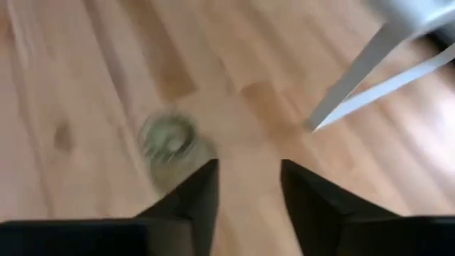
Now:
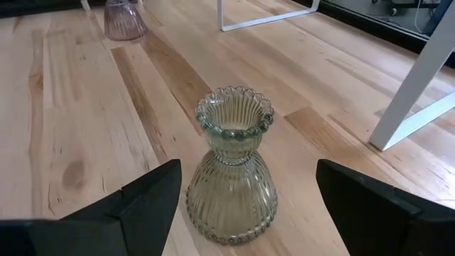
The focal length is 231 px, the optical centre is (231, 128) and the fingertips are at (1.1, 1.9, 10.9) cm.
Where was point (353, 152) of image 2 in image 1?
[291, 129]
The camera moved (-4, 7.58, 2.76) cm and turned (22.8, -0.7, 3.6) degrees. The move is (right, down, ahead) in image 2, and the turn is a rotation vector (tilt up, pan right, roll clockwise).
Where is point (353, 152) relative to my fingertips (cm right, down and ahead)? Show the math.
In image 1: (291, 129)
Lens distortion: small
Without the rotation = (291, 129) rotated by (-22.8, 0.7, -3.6) degrees = (302, 222)
Disparity in y = 222 − 152 = 70 px
Pixels from centre = 222 − 128 = 94 px
Depth = (focal length × move down − pixels from centre × move ahead) ÷ disparity = (231 × 7.58 − 94 × 2.76) ÷ 70 = (1750.98 − 259.44) ÷ 70 = 1491.54 ÷ 70 = 21.3 cm
Right of the camera = (x − centre x) × depth ÷ focal length = (353 − 231) × 21.3 ÷ 231 = 11.2 cm
Down from the camera = (y − centre y) × depth ÷ focal length = (152 − 128) × 21.3 ÷ 231 = 2.2 cm
Offset = (right, down, depth) − fingertips = (11.2, 2.2, 21.3) − (1.1, 1.9, 10.9) = (10.1, 0.3, 10.4) cm
Is that point where the fingertips would close? no
